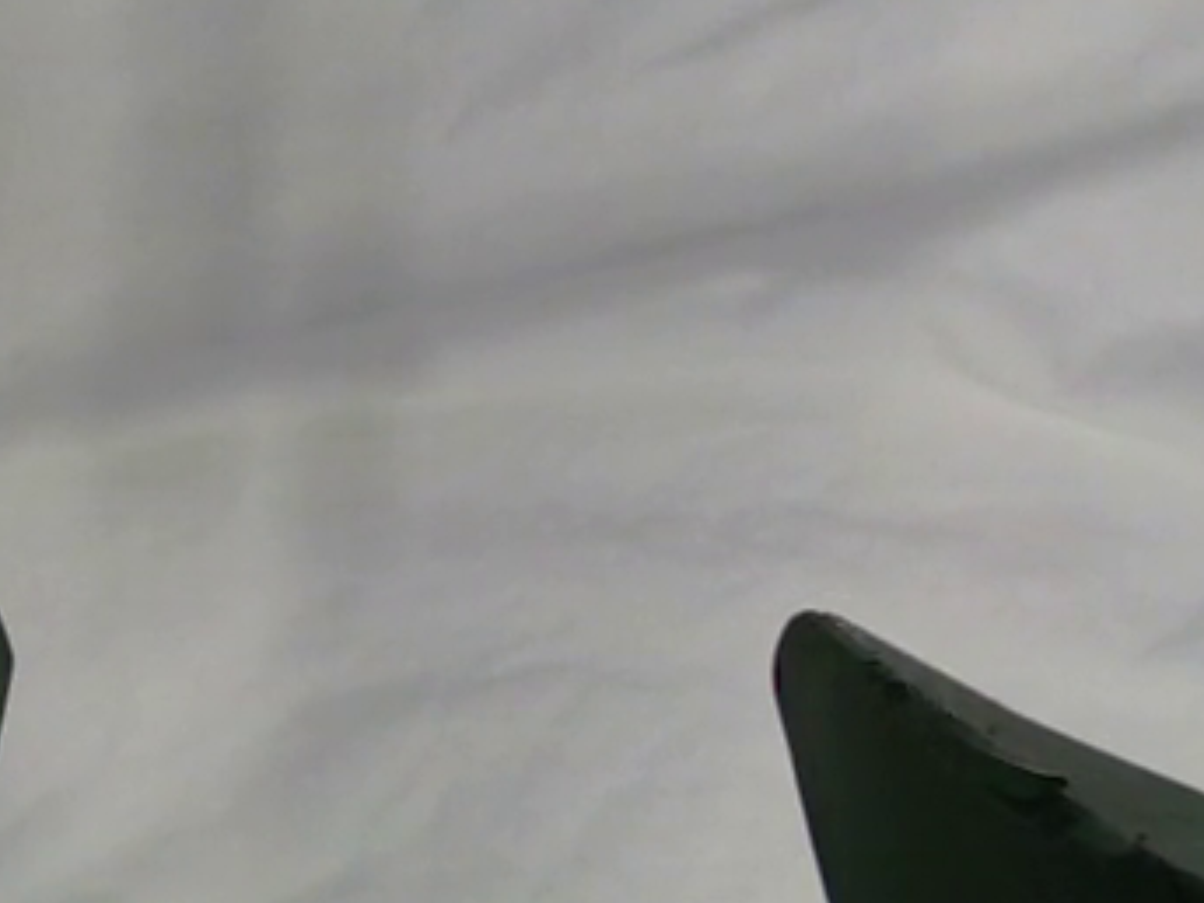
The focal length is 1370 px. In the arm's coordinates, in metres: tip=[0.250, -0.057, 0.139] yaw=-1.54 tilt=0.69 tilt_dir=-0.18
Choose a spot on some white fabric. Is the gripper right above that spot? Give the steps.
White fabric: at (484, 162)
Where the gripper would land: (288, 443)
Gap right in the picture ≈ 0.039 m
Gap up in the picture ≈ 0.056 m
Picture right, in the arm's axes = (cos(yaw), sin(yaw)) = (cos(-1.54), sin(-1.54)) = (0.031, -1.000)
Picture up, in the arm's axes = (-sin(yaw), cos(yaw)) = (1.000, 0.031)
Move = gap right × picture right + gap up × picture up = 0.039 × (0.031, -1.000) + 0.056 × (1.000, 0.031) = (0.057, -0.037) m
Goal = tip + move = (0.250, -0.057) + (0.057, -0.037) = (0.307, -0.094) m
Length of the move = √(0.057² + (-0.037)²) = 0.068 m
Lined up (within 0.02 m)? 0.068 ≥ 0.02, so no
